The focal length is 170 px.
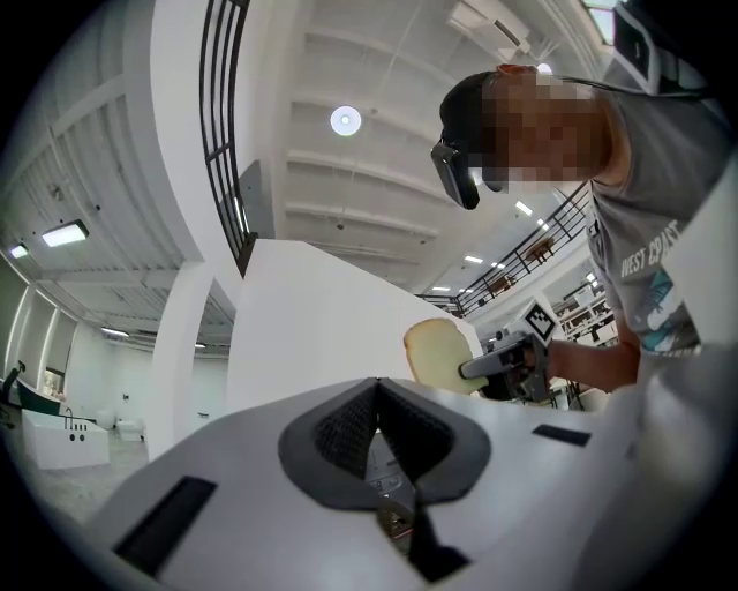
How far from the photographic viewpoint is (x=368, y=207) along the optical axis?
5150mm

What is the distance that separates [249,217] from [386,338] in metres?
5.359

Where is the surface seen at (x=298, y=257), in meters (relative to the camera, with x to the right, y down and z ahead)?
(-1.148, -0.573, 2.557)

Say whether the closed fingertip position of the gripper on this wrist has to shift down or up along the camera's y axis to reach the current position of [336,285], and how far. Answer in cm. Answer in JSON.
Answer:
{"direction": "up", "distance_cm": 18.8}

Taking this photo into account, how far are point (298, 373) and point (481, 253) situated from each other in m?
8.351

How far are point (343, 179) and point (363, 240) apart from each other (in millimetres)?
2339

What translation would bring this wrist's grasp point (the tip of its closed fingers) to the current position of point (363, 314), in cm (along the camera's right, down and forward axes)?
(-12.3, 23.0, 235.0)

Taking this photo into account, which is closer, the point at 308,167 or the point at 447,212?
the point at 308,167

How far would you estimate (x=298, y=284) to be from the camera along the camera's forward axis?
92.16 inches

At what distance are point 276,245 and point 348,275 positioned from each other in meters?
1.286

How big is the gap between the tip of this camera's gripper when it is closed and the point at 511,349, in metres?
0.239

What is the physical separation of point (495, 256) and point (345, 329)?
8.413 m

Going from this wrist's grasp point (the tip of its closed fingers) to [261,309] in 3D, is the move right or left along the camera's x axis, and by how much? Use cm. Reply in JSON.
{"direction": "left", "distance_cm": 141.7}

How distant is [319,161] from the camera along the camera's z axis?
368.0 centimetres

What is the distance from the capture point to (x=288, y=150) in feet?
10.933

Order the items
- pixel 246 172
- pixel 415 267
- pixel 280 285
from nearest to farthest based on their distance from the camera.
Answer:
pixel 280 285 < pixel 246 172 < pixel 415 267

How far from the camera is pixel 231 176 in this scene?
154.9 cm

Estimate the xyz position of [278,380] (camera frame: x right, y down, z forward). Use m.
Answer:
(-1.028, 0.945, 1.670)

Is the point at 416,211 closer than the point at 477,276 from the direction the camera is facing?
Yes

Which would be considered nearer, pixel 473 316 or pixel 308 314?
pixel 308 314

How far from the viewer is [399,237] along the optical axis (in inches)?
249.01

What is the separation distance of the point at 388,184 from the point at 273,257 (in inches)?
155.90

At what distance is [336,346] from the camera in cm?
209.3

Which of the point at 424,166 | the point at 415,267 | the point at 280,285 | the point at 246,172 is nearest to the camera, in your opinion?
the point at 280,285

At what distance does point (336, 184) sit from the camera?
14.296ft

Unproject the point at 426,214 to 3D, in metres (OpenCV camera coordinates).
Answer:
(1.896, -2.826, 5.629)

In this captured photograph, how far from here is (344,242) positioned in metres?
6.161
